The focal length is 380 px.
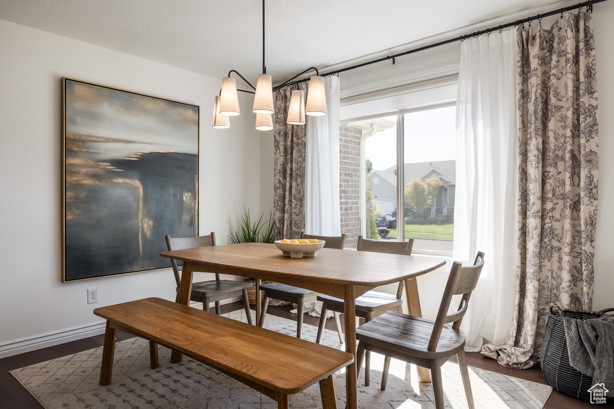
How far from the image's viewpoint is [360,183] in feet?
13.6

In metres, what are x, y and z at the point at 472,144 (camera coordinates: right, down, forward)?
(1.30, -0.47, 2.96)

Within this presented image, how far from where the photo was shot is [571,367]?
2.18 metres

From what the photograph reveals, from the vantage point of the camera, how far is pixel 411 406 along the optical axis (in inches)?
81.7

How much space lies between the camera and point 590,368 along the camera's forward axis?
2.10 meters

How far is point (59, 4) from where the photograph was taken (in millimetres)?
2617

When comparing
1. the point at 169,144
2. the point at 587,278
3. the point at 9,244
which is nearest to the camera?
the point at 587,278

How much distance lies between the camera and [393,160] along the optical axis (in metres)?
3.83

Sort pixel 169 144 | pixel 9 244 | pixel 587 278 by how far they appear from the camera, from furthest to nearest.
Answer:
pixel 169 144 → pixel 9 244 → pixel 587 278

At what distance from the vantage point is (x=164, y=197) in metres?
3.77

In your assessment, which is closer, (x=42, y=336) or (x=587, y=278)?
(x=587, y=278)

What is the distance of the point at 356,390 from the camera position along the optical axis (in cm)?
170

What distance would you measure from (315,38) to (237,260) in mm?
2049

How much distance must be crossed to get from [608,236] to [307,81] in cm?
301

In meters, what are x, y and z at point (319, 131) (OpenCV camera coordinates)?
(0.13, -0.76, 3.92)

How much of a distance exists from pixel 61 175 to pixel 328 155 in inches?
94.4

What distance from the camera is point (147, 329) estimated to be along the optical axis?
6.36ft

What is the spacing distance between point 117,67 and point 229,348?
9.84 ft

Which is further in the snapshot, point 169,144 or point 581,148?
point 169,144

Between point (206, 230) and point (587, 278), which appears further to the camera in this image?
point (206, 230)

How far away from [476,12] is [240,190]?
2988mm

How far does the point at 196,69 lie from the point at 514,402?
394cm

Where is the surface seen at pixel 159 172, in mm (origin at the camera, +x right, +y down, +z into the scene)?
(-1461, -314, 3723)
